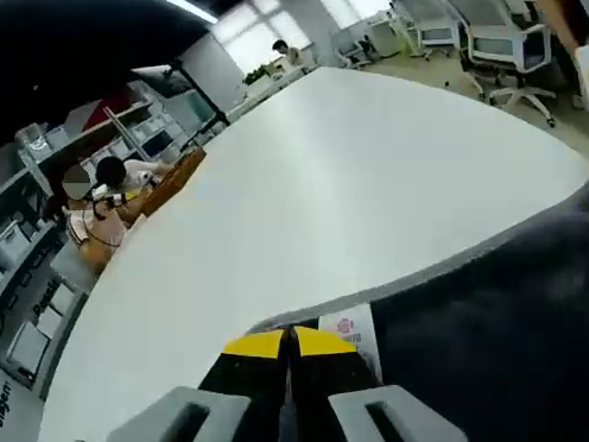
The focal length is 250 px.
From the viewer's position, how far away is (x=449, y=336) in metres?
0.105

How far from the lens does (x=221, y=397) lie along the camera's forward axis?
5.6 centimetres

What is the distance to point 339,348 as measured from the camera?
0.090m

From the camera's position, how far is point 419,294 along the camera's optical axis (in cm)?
13.8

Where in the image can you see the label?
(352,332)

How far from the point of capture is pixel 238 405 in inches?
2.10

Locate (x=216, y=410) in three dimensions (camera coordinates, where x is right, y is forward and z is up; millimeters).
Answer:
(-20, 50, -50)

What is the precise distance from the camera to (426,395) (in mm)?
89

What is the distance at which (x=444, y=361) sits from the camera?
97 mm

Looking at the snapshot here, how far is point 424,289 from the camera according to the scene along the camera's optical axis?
0.453 ft
